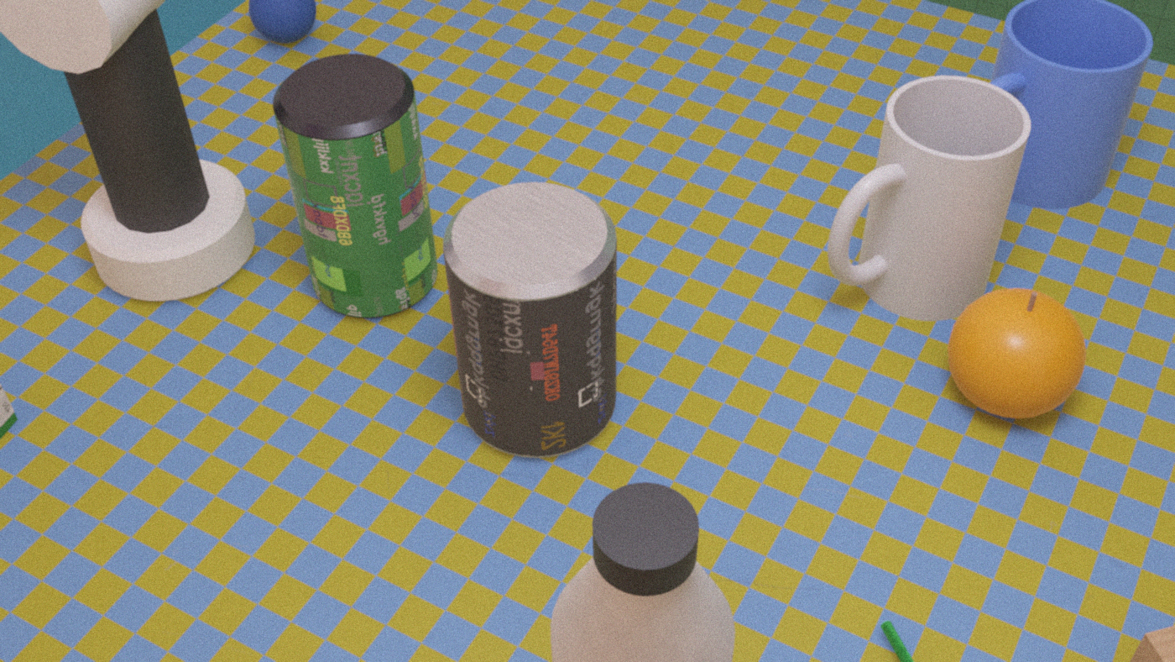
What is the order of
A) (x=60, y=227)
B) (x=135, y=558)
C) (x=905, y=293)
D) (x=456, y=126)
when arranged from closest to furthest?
(x=135, y=558) < (x=905, y=293) < (x=60, y=227) < (x=456, y=126)

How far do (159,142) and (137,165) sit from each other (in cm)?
1.7

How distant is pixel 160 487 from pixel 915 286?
1.234 ft

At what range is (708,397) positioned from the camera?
63.3cm

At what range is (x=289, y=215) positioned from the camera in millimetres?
733

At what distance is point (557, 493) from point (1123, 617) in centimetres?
24.6

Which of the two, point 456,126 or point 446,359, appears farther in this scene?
point 456,126

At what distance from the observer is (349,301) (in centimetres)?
66.2

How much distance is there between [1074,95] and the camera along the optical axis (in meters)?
0.674

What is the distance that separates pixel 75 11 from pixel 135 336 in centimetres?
17.6

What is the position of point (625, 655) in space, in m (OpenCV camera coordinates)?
(0.011, 0.094, 0.378)

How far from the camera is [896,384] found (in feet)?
2.092

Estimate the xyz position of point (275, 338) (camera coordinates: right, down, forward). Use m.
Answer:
(-0.159, 0.004, 0.665)

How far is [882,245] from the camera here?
0.653 meters

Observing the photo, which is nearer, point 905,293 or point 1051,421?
point 1051,421

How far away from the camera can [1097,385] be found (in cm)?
63.5

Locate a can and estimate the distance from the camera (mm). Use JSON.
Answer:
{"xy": [358, 183], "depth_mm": 607}

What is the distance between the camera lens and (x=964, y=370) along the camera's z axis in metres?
0.600
